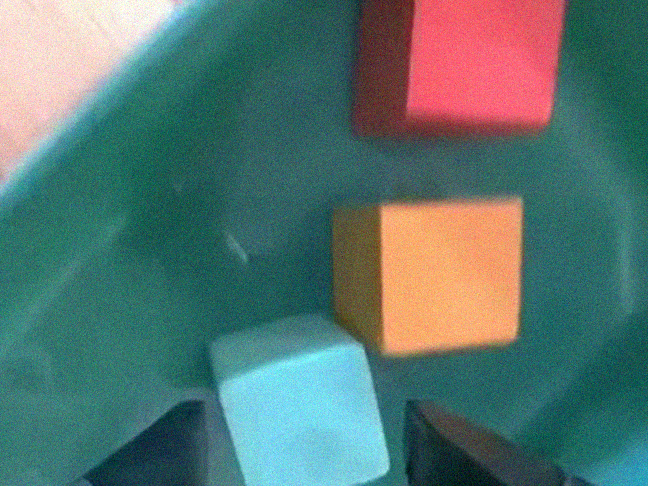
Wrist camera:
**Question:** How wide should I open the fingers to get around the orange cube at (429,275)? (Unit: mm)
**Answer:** 41

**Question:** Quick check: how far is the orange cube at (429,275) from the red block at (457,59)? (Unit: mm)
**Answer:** 41

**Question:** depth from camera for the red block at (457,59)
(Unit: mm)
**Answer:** 109

